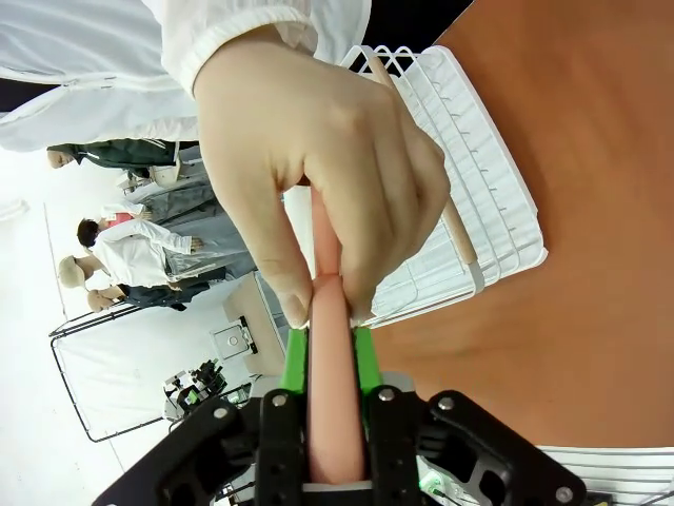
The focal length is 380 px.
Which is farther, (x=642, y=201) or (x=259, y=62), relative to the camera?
(x=642, y=201)

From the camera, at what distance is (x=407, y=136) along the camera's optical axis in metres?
0.174

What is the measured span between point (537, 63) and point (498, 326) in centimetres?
35.4

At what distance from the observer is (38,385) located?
300.7 centimetres

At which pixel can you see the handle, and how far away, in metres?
(334, 423), 0.103 metres

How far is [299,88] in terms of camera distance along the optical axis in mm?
158

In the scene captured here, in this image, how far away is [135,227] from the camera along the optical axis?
183.5cm

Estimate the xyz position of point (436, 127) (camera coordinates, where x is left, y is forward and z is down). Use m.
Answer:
(-0.137, 0.495, -0.183)

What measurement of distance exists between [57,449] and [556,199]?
4523 mm

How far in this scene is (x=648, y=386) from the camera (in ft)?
1.043

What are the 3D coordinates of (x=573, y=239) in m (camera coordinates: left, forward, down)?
(-0.269, 0.379, -0.023)

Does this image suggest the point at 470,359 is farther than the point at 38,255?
No

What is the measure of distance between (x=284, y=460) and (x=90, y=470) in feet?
14.362

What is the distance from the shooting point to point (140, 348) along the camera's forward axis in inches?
113.76

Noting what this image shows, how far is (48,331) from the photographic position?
3.262m

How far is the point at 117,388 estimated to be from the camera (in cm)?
274.1

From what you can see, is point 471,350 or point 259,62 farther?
point 471,350

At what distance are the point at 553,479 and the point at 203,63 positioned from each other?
0.227m
